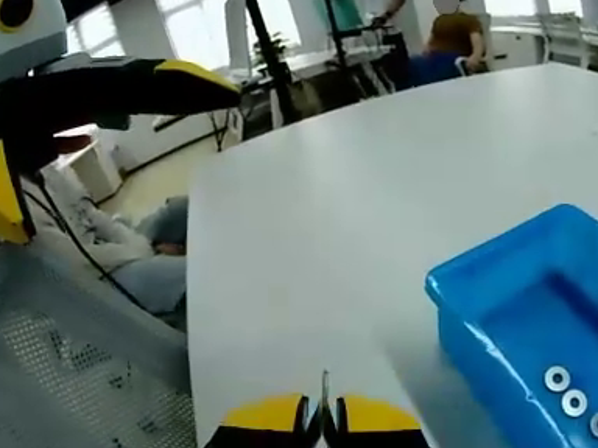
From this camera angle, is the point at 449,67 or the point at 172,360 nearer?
the point at 172,360

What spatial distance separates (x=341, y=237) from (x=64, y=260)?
23.1cm

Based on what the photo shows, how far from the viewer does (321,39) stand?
4.048m

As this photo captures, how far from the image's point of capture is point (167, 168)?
3.793 meters

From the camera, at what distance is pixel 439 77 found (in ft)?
5.900

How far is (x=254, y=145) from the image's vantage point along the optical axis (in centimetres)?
62.5

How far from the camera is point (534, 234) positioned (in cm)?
16.0

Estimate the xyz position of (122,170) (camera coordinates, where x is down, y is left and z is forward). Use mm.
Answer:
(-784, 2539, 4200)

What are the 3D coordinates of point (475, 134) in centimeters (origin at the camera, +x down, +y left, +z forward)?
(-12.9, -24.6, 40.2)

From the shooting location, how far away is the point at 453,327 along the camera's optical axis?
0.460ft

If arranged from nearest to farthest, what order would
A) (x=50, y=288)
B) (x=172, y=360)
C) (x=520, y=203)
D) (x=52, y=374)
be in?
(x=52, y=374), (x=50, y=288), (x=172, y=360), (x=520, y=203)

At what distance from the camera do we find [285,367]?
0.194 m

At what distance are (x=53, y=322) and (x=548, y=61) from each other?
329.5 cm

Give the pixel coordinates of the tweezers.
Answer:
[324,408]

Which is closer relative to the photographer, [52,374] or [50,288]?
[52,374]

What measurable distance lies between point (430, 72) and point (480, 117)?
165.0 cm

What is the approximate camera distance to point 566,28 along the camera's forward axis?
163.6 cm

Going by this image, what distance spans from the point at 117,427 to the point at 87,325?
0.228 feet
